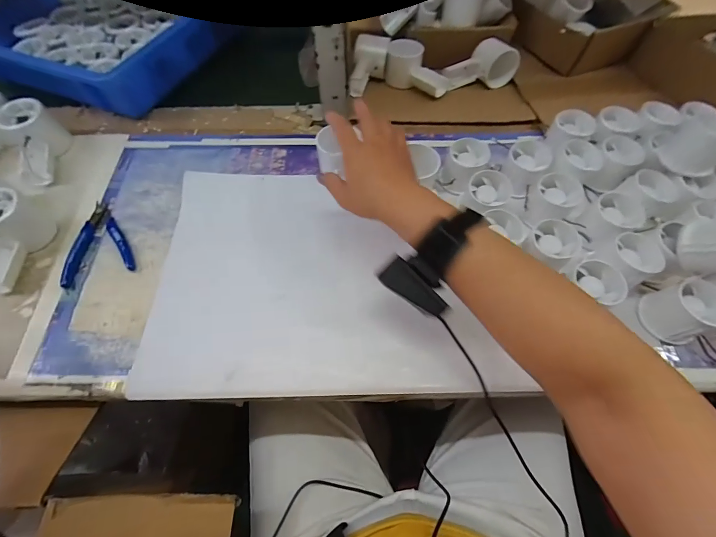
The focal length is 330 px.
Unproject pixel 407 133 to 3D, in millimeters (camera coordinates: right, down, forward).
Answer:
(76, -209, 508)

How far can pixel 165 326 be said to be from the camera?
0.360 metres

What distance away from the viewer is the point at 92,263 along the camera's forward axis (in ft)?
1.329

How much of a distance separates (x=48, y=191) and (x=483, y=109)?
647 mm

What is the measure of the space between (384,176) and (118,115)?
501 millimetres

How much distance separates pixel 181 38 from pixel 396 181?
1.647 ft

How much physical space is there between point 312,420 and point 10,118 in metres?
0.590

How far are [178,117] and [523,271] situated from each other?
55.7cm

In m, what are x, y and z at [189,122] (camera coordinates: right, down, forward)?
(-0.267, -0.232, 0.520)

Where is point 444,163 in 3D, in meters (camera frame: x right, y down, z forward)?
(0.117, -0.142, 0.443)

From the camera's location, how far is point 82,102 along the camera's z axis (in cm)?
52.8

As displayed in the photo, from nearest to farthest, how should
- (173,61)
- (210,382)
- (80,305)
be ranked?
(210,382)
(80,305)
(173,61)

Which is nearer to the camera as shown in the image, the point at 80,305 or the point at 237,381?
the point at 237,381

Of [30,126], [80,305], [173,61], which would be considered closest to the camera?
[80,305]

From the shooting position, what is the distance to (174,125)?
52.0 centimetres

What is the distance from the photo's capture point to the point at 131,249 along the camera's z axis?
407 millimetres

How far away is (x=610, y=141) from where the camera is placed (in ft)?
1.408

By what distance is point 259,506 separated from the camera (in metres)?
0.432

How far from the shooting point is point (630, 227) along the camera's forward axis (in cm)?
37.8

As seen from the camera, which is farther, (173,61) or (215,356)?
(173,61)

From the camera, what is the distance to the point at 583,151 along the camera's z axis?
42.1cm

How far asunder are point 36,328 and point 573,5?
889mm

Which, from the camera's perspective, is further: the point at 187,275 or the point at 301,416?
the point at 301,416
